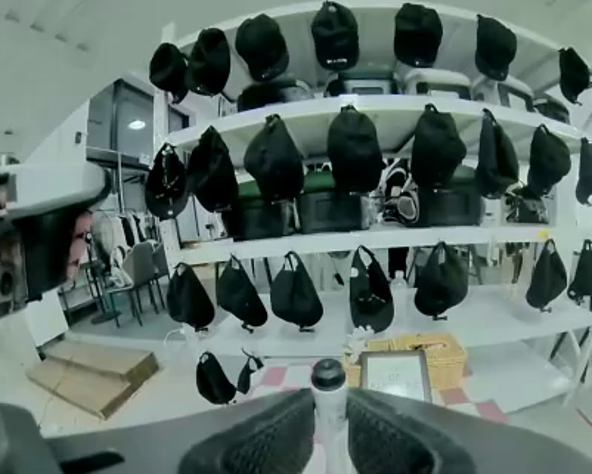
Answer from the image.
How far from the camera would you say point (451, 372) is?
39 centimeters
Along the viewing direction, how far away is the black cap seen at (328, 374)?
9 centimeters
Looking at this photo, what's the depth of point (371, 110)?
62 centimeters
